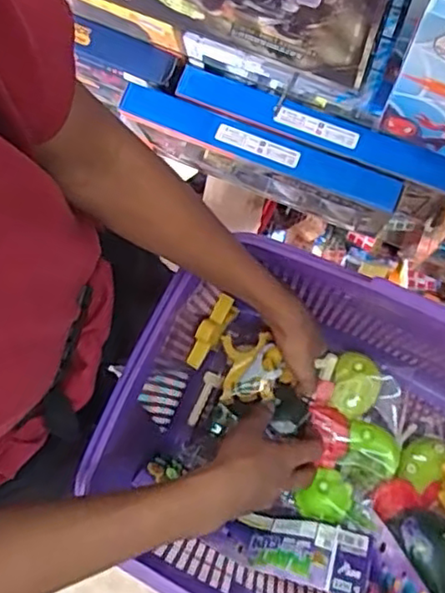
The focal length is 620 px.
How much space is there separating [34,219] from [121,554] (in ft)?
0.830

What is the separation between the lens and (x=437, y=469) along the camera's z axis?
0.673 metres

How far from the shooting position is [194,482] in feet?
1.645

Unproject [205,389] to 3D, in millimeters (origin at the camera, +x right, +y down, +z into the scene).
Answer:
(-17, 101, 742)

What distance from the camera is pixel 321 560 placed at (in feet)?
2.041

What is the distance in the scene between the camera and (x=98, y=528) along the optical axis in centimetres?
45.6

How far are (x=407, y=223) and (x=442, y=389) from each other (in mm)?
531

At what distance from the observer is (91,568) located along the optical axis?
0.455 meters

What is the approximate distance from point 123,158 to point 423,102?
0.253m

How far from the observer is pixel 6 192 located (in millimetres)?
294

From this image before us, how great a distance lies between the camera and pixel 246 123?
2.413 ft

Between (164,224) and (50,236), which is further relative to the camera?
(164,224)

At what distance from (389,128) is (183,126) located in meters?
0.286

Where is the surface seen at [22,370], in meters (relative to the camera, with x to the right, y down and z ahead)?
(-0.108, 0.037, 0.358)

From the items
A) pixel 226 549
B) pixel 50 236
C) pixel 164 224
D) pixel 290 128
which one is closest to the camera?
pixel 50 236

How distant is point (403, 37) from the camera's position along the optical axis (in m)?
0.492

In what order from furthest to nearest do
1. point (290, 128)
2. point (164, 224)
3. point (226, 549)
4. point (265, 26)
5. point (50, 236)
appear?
point (290, 128), point (226, 549), point (265, 26), point (164, 224), point (50, 236)

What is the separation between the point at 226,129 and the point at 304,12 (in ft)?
0.872

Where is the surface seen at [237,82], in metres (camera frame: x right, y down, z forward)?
(0.019, -0.277, 0.763)

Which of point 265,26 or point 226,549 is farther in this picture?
point 226,549

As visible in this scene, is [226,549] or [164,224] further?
[226,549]

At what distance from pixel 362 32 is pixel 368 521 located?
45.7 cm

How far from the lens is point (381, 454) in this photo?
66.3cm
